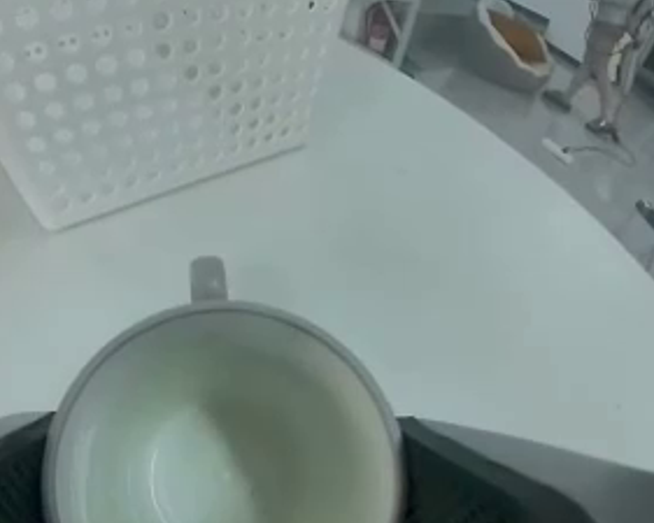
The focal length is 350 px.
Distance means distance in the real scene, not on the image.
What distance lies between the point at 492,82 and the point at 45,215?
336.7 cm

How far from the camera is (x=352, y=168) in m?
0.287

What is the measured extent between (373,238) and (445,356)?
0.090 meters

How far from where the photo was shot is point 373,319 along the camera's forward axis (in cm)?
21.1

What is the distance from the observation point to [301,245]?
230 mm

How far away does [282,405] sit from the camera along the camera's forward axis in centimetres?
8.4

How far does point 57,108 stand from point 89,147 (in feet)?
0.102

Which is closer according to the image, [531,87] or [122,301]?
[122,301]

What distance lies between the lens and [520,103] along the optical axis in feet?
8.611

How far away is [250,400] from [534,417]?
195 millimetres

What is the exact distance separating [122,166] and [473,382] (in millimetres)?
245

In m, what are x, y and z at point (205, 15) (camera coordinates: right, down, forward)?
(-0.054, -0.124, 0.145)

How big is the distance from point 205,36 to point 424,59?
314.1 centimetres

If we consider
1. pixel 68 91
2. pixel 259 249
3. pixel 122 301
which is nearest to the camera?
pixel 68 91

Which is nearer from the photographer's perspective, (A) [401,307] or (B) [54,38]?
(B) [54,38]

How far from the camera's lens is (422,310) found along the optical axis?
0.735 ft

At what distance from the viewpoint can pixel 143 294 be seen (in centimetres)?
18.2

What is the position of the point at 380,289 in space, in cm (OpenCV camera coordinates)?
(3.4, 1.7, 22.5)

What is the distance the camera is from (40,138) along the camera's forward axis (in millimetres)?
131

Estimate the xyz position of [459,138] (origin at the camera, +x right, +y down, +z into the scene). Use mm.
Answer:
(140, -124, 356)

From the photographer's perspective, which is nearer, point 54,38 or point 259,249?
point 54,38

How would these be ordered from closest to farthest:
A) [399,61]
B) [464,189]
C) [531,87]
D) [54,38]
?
[54,38] → [464,189] → [399,61] → [531,87]

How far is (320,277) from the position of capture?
0.720 ft
